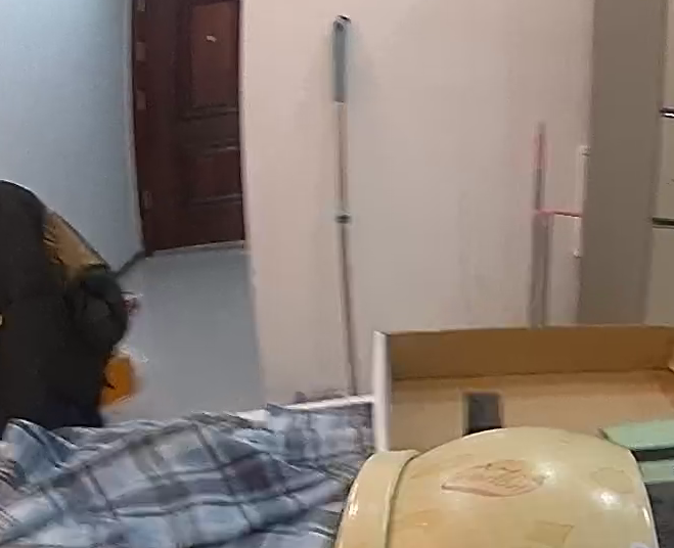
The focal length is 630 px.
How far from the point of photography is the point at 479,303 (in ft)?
5.844

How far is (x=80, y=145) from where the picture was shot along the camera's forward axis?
3.427 metres

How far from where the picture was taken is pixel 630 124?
1345 mm

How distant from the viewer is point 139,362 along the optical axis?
8.428 ft

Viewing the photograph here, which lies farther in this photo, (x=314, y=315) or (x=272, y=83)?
(x=314, y=315)

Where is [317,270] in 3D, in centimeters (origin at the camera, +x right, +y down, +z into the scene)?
(-5.5, -1.1, 177.8)

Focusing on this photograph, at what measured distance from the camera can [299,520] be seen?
0.332 meters

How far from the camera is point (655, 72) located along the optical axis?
119.9 centimetres

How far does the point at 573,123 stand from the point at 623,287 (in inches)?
20.34

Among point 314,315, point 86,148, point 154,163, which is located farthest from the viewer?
point 154,163

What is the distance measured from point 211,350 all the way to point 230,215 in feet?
6.299

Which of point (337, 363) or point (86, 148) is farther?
point (86, 148)

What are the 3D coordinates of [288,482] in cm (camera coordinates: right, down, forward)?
(-3.1, 12.0, 35.7)

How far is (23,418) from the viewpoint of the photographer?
128.2 centimetres

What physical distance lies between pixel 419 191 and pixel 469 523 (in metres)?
1.666

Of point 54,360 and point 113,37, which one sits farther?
point 113,37

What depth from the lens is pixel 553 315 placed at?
177.6 cm

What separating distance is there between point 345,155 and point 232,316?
1.463 metres

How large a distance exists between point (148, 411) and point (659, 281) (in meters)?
1.682

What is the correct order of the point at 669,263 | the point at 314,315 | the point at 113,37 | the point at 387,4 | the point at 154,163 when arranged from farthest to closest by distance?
the point at 154,163 → the point at 113,37 → the point at 314,315 → the point at 387,4 → the point at 669,263

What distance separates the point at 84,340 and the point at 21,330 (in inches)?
6.34

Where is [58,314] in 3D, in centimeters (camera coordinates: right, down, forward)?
(-63.7, 5.4, 133.5)

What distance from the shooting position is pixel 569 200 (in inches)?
66.95
